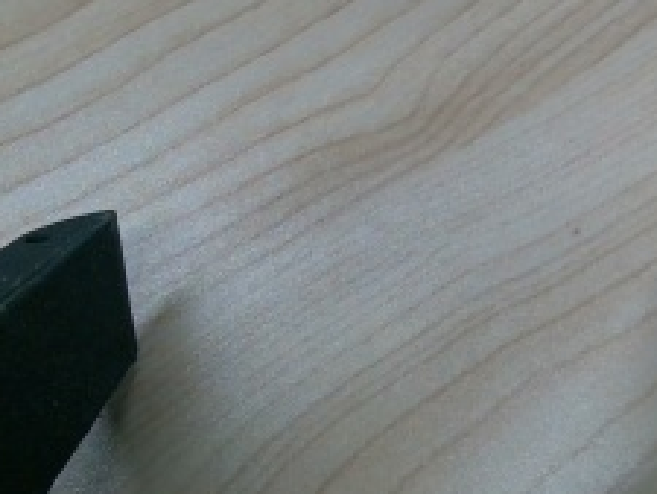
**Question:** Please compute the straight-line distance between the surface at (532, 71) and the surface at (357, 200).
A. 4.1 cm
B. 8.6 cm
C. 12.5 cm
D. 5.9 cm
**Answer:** A

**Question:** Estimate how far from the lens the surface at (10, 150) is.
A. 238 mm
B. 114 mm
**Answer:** B

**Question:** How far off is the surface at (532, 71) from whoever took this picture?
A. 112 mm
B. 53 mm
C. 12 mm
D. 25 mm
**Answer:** A

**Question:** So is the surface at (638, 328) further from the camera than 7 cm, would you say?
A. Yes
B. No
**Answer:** A

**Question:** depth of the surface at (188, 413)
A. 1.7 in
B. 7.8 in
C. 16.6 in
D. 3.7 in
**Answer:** D

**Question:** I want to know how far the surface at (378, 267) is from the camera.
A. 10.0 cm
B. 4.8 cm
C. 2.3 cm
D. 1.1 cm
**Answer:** A

